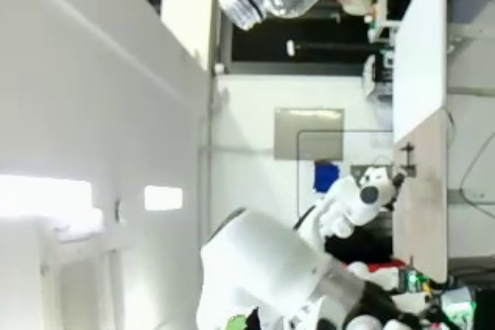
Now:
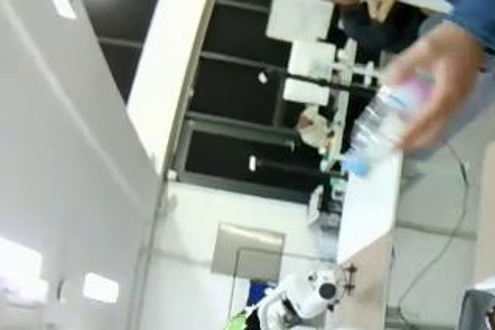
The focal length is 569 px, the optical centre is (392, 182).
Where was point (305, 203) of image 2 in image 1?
[359, 75]
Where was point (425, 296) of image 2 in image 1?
[492, 169]
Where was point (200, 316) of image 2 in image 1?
[268, 205]
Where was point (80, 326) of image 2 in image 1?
[146, 241]
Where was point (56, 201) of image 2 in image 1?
[97, 125]
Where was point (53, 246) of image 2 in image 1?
[101, 172]
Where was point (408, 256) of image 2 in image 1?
[468, 125]
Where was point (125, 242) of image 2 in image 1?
[180, 145]
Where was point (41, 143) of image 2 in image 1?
[67, 72]
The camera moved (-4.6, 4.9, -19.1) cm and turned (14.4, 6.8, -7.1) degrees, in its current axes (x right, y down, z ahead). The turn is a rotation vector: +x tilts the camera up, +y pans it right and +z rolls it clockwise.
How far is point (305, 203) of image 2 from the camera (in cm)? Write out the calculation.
In image 1: (359, 75)
Lens distortion: small
Corrected for the turn = (359, 75) rotated by (-14.4, -6.8, 7.1) degrees = (296, 211)
Disparity in x = 296 - 305 = -9 px, too small to triangulate
Estimated depth: about 591.9 cm
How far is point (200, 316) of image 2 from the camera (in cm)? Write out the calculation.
In image 1: (268, 205)
Lens distortion: too large to triangulate
Estimated depth: about 543.0 cm
